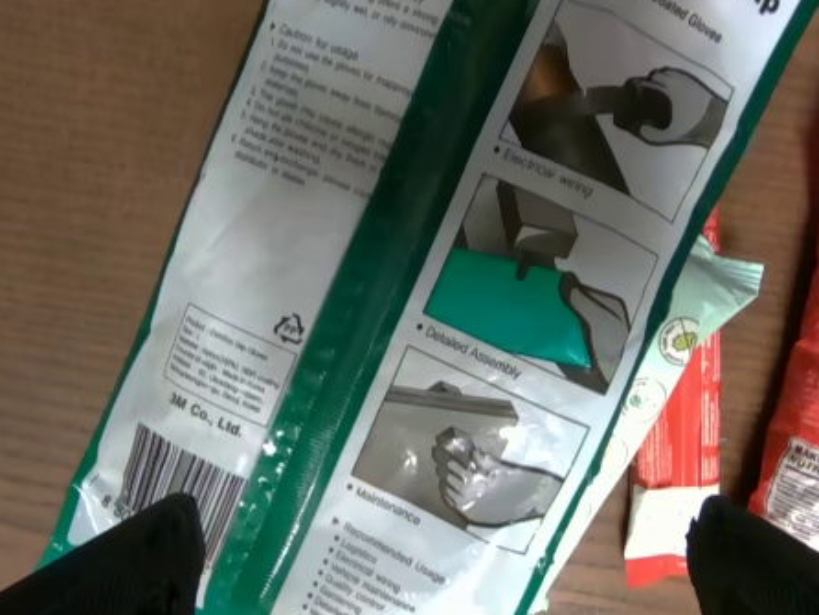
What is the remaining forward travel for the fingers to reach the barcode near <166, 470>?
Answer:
5.5 centimeters
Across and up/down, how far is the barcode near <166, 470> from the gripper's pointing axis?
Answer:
Left: 7.4 centimeters / down: 3.5 centimeters
